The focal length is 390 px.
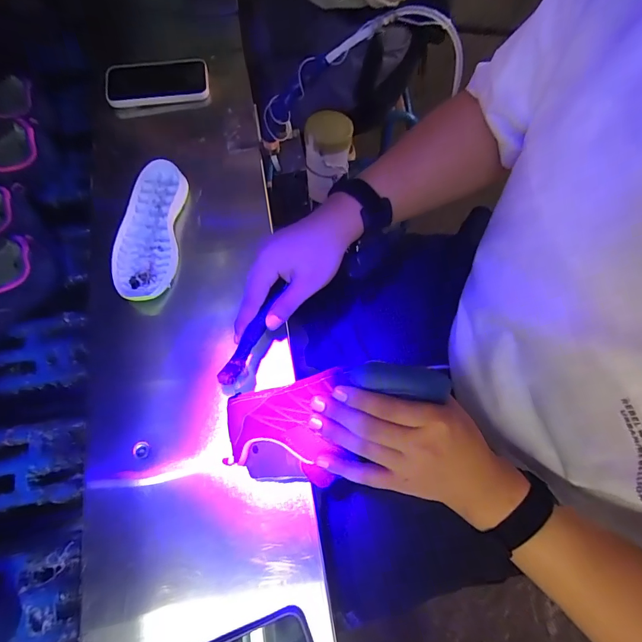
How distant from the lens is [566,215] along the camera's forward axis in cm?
29.4

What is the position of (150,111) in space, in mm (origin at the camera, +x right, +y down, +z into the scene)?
(-269, -327, 607)

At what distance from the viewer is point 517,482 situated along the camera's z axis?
13.08 inches

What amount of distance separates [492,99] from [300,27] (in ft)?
1.749

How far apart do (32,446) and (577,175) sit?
611mm

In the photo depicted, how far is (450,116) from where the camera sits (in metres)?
0.425

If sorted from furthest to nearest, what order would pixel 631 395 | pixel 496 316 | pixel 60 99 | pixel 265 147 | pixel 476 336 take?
pixel 60 99 > pixel 265 147 > pixel 476 336 > pixel 496 316 > pixel 631 395

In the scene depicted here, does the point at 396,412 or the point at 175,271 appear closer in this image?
the point at 396,412

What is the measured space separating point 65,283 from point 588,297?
60.1cm

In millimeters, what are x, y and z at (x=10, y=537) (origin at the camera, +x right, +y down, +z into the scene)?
(-354, 247, 414)

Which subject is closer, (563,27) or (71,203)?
(563,27)

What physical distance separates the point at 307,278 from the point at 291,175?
312 mm

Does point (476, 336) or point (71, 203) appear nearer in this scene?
point (476, 336)

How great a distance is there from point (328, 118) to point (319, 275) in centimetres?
35.6

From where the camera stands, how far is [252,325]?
38.3cm

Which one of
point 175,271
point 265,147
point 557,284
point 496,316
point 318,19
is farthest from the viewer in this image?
point 318,19

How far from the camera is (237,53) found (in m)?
0.713

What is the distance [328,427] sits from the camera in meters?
0.324

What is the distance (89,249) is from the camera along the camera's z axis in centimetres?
55.0

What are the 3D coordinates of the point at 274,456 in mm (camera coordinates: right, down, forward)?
(-45, 129, 361)

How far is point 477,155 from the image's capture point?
440mm

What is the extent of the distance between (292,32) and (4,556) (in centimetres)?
93.1

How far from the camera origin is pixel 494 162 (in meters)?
0.446
